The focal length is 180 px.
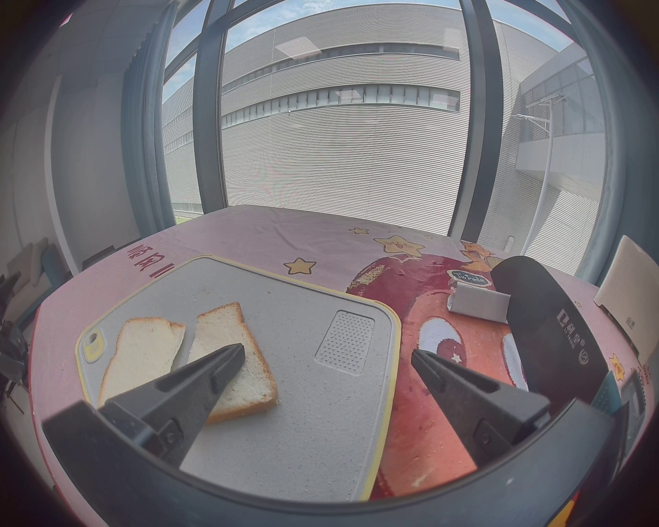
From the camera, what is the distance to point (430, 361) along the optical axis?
3.07 inches

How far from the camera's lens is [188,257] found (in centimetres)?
22.1

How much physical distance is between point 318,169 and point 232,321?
738 mm

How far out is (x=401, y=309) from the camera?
152mm

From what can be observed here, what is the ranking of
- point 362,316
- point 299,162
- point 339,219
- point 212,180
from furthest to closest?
point 212,180
point 299,162
point 339,219
point 362,316

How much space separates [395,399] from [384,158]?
69.6 cm

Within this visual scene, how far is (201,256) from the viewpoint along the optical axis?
0.22 m

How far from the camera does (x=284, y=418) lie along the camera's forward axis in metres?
0.07

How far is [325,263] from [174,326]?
0.17 m

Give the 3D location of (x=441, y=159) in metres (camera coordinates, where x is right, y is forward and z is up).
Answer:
(0.404, 0.518, 0.375)

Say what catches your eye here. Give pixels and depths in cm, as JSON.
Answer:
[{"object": "small grey block", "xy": [480, 302], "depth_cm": 13.5}]

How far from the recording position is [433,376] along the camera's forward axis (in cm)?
7.2

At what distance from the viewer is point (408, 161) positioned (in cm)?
55.0

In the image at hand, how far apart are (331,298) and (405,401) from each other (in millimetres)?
100

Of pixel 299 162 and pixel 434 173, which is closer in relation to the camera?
pixel 434 173

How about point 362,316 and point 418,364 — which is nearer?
point 418,364

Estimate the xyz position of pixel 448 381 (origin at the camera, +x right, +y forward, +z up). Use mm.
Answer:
(53, 62, -52)

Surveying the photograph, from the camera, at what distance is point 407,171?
56.8 centimetres
